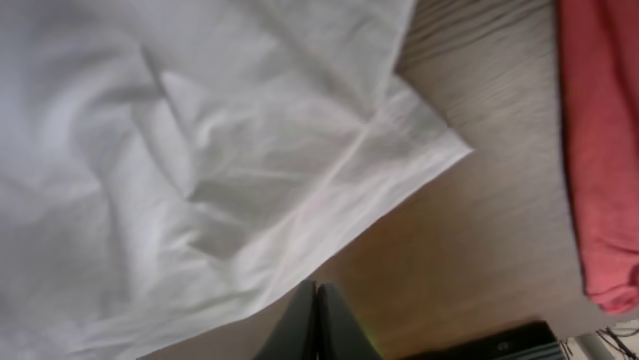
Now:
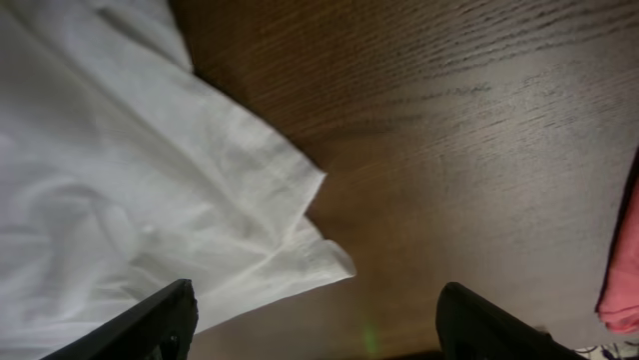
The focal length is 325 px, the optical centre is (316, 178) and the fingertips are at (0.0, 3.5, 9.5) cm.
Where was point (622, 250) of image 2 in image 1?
[585, 230]
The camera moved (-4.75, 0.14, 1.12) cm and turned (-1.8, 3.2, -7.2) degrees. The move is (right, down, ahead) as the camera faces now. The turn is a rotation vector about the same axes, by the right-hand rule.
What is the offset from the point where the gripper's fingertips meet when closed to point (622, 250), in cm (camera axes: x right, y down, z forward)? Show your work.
Same point in image 1: (585, 230)
Lens distortion: small
With the camera's turn undone = (585, 230) rotated by (1.8, -3.2, 7.2) degrees = (547, 248)
Parallax in x = 547 − 622 = -75 px
Pixels from centre = 547 − 316 = 231 px
Depth = (focal length × move right − pixels from centre × move ahead) / parallax = (325 × (-4.75) − 231 × 1.12) / (-75) = (-1543.75 − 258.72) / (-75) = -1802.47 / (-75) = 24.0 cm
Right of the camera ≈ 22.9 cm
Down from the camera ≈ 5.4 cm
From the fingertips = (right, down, depth) − fingertips = (22.9, 5.4, 24.0) − (0.0, 3.5, 9.5) = (22.9, 1.9, 14.5) cm
If I closed now, would that point be between the fingertips? no
